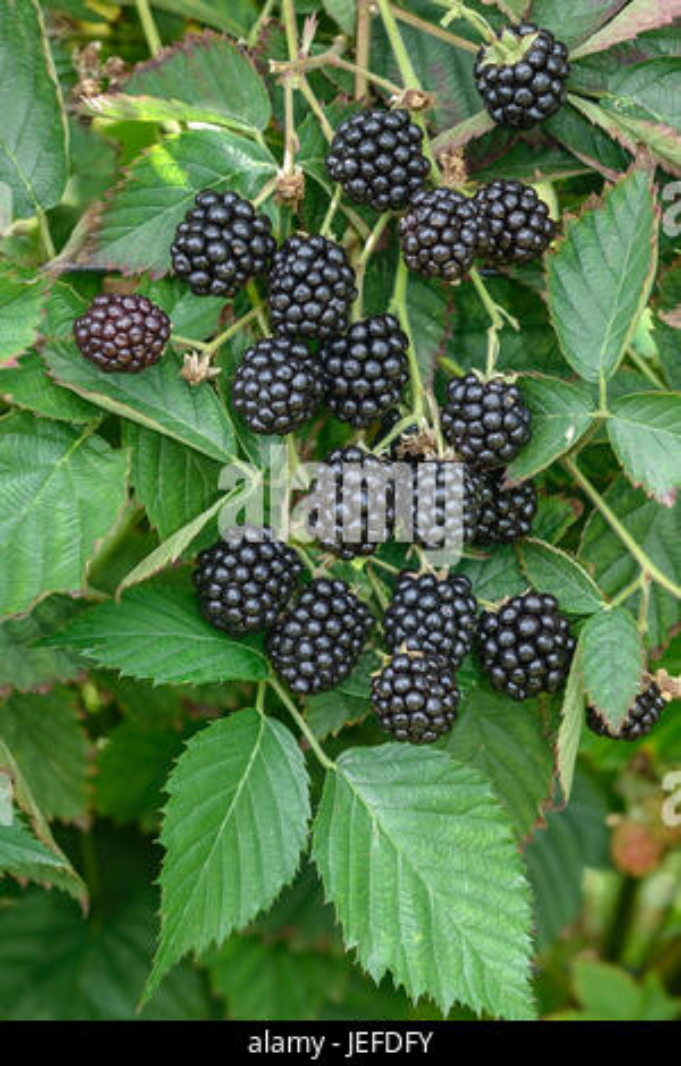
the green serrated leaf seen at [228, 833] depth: 0.41 metres
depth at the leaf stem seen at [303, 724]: 0.43 metres
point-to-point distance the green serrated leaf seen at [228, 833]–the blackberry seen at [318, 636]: 0.05 metres
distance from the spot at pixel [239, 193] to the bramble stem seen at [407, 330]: 0.05 metres
